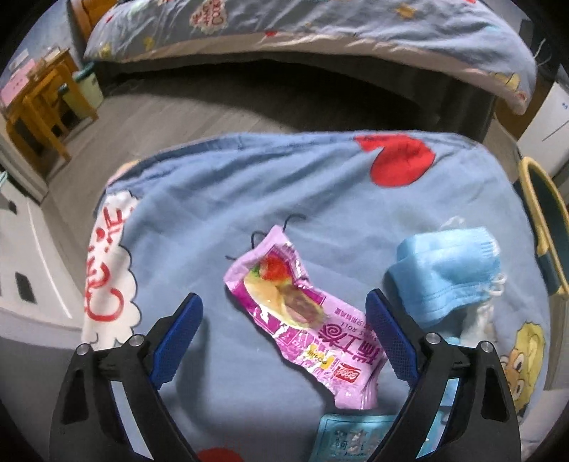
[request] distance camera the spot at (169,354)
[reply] 0.071 m.
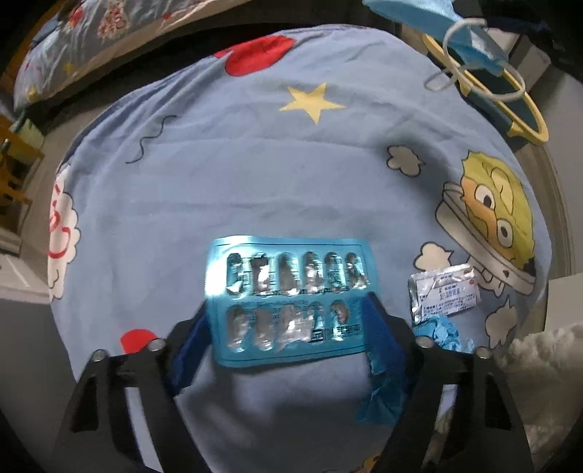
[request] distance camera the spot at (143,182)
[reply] 0.146 m.
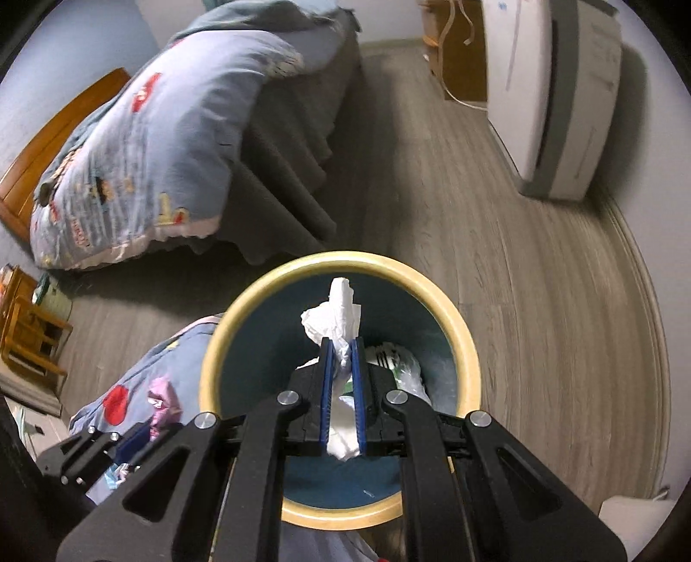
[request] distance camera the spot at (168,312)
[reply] 0.663 m.
